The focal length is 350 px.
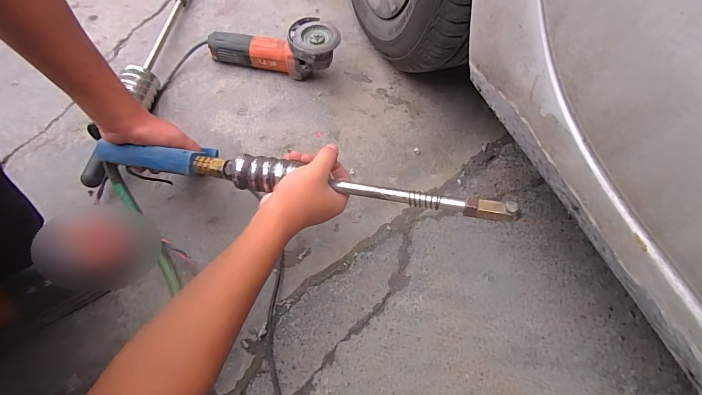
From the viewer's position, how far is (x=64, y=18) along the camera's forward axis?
0.362 metres

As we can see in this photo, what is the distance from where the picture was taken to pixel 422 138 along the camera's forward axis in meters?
0.679

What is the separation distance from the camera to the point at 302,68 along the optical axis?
2.261 ft

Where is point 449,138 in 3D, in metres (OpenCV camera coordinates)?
(0.196, -0.117, 0.684)

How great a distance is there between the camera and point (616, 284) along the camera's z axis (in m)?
0.521

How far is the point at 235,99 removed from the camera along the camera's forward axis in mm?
702

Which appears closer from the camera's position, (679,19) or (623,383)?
(679,19)

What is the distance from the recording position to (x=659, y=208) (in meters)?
0.237

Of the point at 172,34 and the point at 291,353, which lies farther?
the point at 172,34

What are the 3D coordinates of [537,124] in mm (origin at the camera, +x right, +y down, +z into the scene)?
(181, -71, 336)

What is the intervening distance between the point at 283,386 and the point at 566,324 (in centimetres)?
40.6

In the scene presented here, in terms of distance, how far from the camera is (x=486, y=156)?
65.9 cm

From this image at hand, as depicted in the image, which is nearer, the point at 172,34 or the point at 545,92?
the point at 545,92

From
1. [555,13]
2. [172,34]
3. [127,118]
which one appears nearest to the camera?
[555,13]

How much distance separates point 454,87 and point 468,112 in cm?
6.7

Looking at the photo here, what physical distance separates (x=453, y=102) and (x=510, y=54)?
38.9 cm

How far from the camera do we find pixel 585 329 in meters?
0.491

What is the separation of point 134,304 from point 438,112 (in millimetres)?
635

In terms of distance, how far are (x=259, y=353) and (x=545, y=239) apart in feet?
1.565

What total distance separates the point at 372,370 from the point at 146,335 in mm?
284

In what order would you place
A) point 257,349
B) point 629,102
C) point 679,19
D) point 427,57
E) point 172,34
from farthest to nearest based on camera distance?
point 172,34 → point 427,57 → point 257,349 → point 629,102 → point 679,19

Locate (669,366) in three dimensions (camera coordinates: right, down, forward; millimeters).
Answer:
(430, 229, 468)

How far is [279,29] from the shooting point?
804 millimetres
